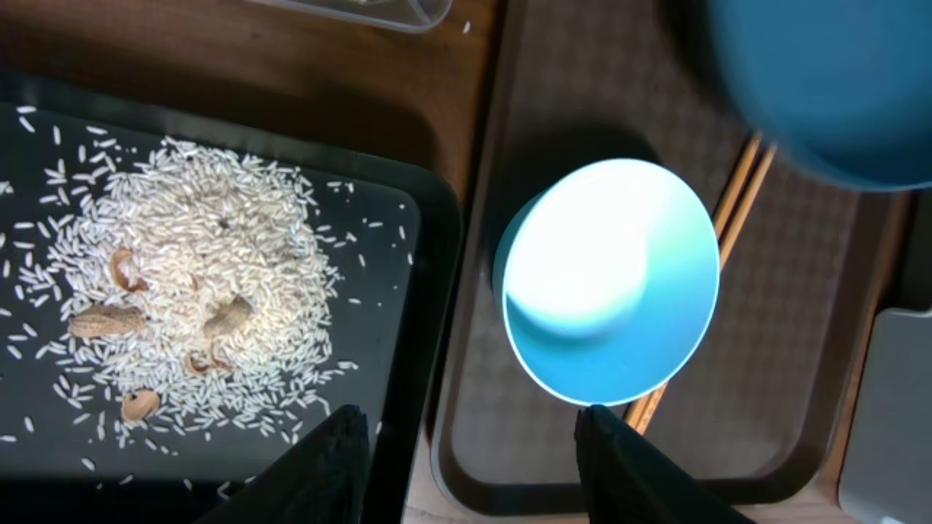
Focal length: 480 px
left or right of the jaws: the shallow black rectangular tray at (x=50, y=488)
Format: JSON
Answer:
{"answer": "left"}
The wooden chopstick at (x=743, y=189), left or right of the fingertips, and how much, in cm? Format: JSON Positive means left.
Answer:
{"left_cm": -17.2}
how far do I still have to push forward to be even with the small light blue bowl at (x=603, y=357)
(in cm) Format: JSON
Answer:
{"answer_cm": 14.0}
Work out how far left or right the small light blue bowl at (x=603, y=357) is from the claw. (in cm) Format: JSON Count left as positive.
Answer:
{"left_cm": -7.4}
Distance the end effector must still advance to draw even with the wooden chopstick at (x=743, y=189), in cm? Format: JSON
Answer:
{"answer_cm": 21.6}
